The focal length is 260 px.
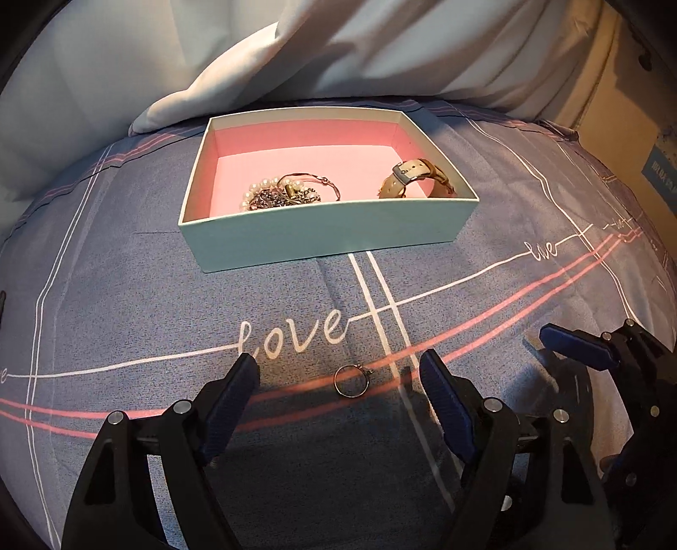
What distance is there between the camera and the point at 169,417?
62 millimetres

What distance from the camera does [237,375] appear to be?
0.094 meters

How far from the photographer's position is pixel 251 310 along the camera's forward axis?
0.147 metres

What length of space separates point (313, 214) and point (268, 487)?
0.146m

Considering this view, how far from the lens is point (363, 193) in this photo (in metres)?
0.218

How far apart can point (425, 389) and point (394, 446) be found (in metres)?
0.040

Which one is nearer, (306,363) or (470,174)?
(306,363)

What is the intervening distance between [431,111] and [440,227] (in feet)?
1.053

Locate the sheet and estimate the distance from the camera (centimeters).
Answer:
(127, 296), 14.0 centimeters

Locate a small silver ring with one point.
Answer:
(351,381)

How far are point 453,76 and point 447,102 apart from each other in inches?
3.40

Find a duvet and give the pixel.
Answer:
(296, 51)

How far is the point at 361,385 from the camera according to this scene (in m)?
0.134

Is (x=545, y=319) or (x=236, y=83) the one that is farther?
(x=236, y=83)

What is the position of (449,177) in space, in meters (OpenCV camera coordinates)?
(0.092, -0.089, 0.187)

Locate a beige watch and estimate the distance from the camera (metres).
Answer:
(416,174), 0.152 metres

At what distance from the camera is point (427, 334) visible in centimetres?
15.4

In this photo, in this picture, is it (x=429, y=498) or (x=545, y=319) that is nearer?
(x=429, y=498)

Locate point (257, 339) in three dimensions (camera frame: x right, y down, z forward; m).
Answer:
(-0.045, 0.030, 0.138)

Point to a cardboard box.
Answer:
(635,127)

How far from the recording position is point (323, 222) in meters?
0.149

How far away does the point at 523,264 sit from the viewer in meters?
0.186
